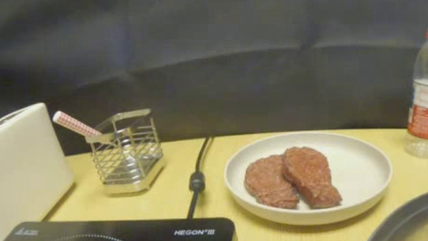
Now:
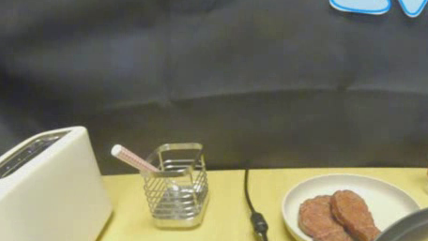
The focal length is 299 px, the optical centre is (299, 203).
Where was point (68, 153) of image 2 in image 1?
[22, 125]
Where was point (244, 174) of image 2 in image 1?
[205, 142]
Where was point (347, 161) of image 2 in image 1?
[318, 124]
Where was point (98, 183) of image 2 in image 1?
[57, 155]
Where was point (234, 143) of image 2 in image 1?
[196, 112]
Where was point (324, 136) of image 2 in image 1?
[290, 98]
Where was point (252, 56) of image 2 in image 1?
[207, 22]
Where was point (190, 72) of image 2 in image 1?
[148, 44]
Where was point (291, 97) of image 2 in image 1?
[250, 59]
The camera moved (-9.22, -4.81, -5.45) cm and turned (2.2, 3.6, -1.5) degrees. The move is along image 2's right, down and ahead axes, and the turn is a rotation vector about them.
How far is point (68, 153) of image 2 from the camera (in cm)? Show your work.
In image 1: (22, 125)
Lens distortion: too large to triangulate
Estimated depth ≈ 30.7 cm
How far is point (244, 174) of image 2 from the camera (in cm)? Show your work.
In image 1: (205, 142)
Lens distortion: too large to triangulate
Estimated depth ≈ 57.8 cm
